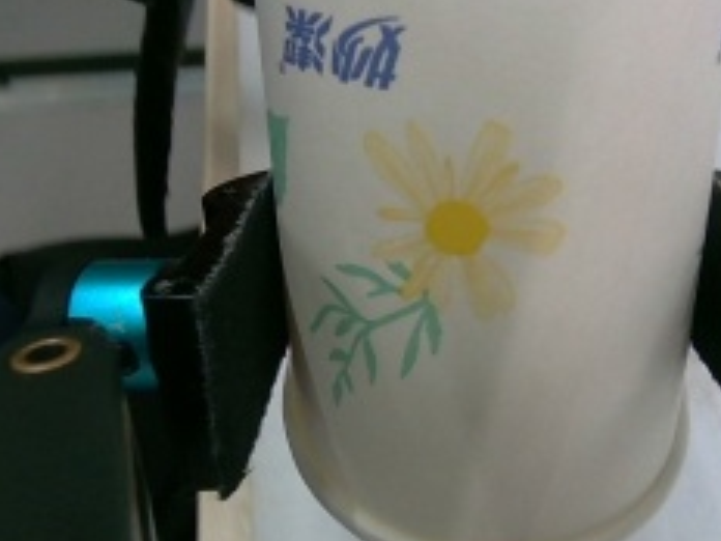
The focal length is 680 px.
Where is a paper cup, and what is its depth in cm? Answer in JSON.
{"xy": [498, 13], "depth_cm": 6.6}
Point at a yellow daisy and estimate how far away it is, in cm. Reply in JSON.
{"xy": [470, 212], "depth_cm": 7.5}
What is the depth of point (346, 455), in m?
0.093
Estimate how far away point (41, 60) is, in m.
1.404
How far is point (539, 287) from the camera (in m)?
0.078
